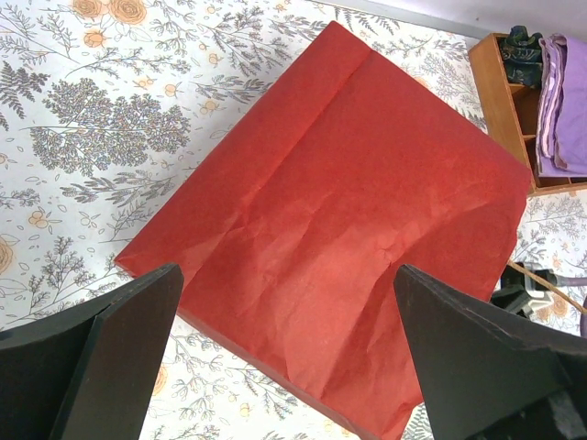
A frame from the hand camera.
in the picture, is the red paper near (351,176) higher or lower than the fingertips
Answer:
In the picture, the red paper near (351,176) appears higher than the fingertips.
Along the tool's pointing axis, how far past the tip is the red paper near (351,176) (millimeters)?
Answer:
Estimated 147 millimeters.
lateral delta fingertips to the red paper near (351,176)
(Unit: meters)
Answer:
Close to 0.052 meters right.
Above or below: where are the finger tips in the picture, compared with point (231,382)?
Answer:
In the picture, the finger tips are above point (231,382).
